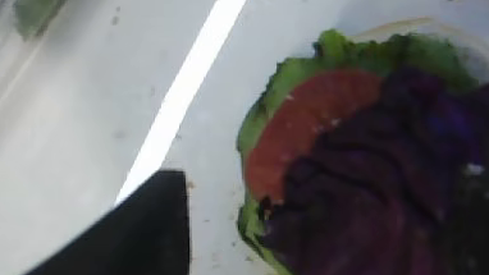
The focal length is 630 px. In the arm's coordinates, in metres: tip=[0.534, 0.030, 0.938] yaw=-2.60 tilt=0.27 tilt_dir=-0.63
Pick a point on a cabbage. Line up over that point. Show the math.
Cabbage: at (406, 225)
Going straight down, the gripper lands at: (338, 146)
Offset right in the image ≈ 0.018 m
Offset up in the image ≈ -0.017 m
Image right, in the arm's axes = (cos(yaw), sin(yaw)) = (cos(-2.60), sin(-2.60)) = (-0.857, -0.516)
Image up, in the arm's axes = (-sin(yaw), cos(yaw)) = (0.516, -0.857)
Move = offset right × image right + offset up × image up = 0.018 × (-0.857, -0.516) + (-0.017) × (0.516, -0.857) = (-0.024, 0.005) m
New position = tip + move = (0.534, 0.030) + (-0.024, 0.005) = (0.510, 0.035) m
Distance to move = √((-0.024)² + 0.005²) = 0.025 m
Lined up to begin with (within 0.02 m)? 0.025 ≥ 0.02, so no
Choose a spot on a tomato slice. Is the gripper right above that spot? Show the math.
Tomato slice: at (309, 123)
Going straight down, the gripper lands at: (338, 146)
Offset right in the image ≈ -0.010 m
Offset up in the image ≈ 0.003 m
Image right, in the arm's axes = (cos(yaw), sin(yaw)) = (cos(-2.60), sin(-2.60)) = (-0.857, -0.516)
Image up, in the arm's axes = (-sin(yaw), cos(yaw)) = (0.516, -0.857)
Move = offset right × image right + offset up × image up = -0.010 × (-0.857, -0.516) + 0.003 × (0.516, -0.857) = (0.010, 0.003) m
New position = tip + move = (0.534, 0.030) + (0.010, 0.003) = (0.544, 0.033) m
Distance to move = √(0.010² + 0.003²) = 0.010 m
Lined up (within 0.02 m)? 0.010 < 0.02, so yes
